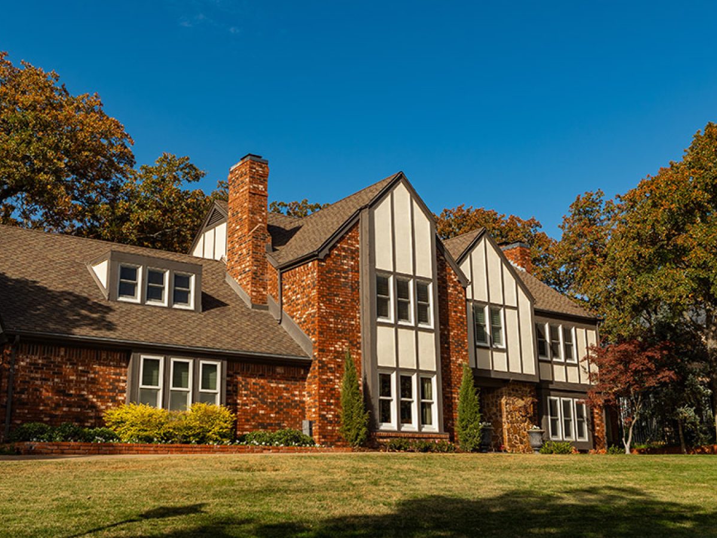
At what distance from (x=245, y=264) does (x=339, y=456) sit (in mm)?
10364

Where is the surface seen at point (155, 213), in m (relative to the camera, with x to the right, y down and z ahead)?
(-9.16, -2.49, 36.11)

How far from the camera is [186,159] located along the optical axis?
38.3 meters

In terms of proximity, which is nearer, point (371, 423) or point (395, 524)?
point (395, 524)

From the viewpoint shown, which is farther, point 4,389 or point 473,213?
point 473,213

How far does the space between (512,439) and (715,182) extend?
11.3 m

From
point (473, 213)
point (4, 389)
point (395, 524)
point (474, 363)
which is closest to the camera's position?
point (395, 524)

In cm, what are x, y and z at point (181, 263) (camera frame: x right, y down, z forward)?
(-535, -17, 2431)

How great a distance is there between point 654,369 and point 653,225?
17.3ft

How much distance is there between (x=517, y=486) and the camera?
13887 millimetres

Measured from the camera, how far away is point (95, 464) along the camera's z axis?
47.8 feet

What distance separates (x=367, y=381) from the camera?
948 inches

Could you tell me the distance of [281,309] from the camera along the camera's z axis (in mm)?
25669

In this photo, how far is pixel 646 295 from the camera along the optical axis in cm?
3003

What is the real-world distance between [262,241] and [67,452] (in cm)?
1089

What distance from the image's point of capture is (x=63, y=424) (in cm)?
1940

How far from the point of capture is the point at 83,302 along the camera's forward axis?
22.2 metres

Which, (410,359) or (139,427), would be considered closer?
(139,427)

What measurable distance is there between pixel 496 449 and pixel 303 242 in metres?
9.89

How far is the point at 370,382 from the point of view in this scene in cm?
2406

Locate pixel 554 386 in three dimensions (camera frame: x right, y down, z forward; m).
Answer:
(7.49, 4.48, 30.96)

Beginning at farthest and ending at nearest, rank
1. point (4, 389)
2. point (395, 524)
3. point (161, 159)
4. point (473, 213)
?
point (473, 213), point (161, 159), point (4, 389), point (395, 524)

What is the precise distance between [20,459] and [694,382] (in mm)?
24619
